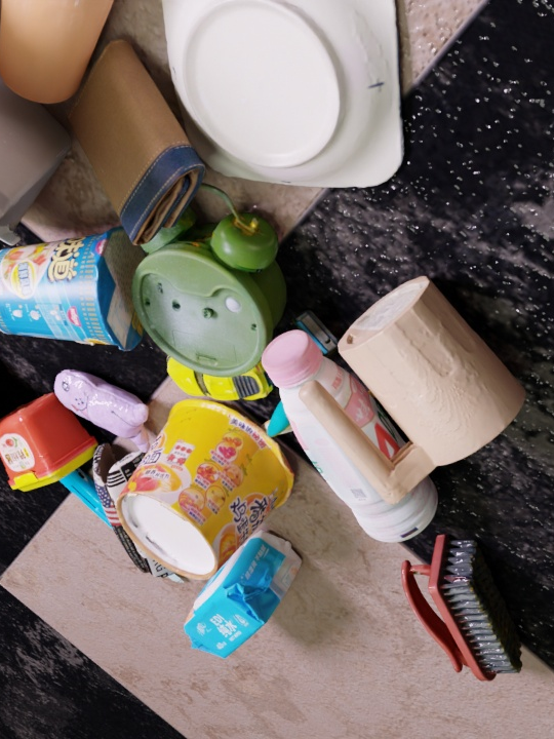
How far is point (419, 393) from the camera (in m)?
0.60
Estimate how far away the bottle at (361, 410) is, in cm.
71.3
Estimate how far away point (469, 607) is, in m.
0.78
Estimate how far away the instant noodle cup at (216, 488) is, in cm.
84.4
